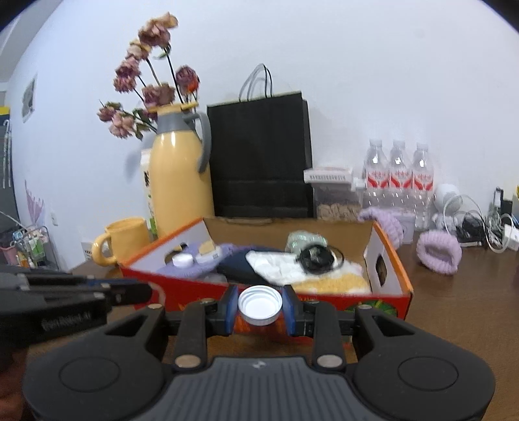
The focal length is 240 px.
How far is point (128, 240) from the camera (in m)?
0.423
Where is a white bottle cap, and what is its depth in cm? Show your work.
Pixel: (259, 306)
Opposite edges: (260, 285), (260, 326)
Apparent span = 326 − 285 = 41 px
True span ≈ 2.2 cm
Depth = focal length × true span / apparent span = 240 × 2.2 / 41 = 12.9 cm
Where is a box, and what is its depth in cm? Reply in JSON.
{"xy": [394, 259], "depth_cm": 24.1}
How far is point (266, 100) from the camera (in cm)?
48.6
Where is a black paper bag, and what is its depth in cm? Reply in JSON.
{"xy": [259, 155], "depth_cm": 53.5}
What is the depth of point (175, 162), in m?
0.441
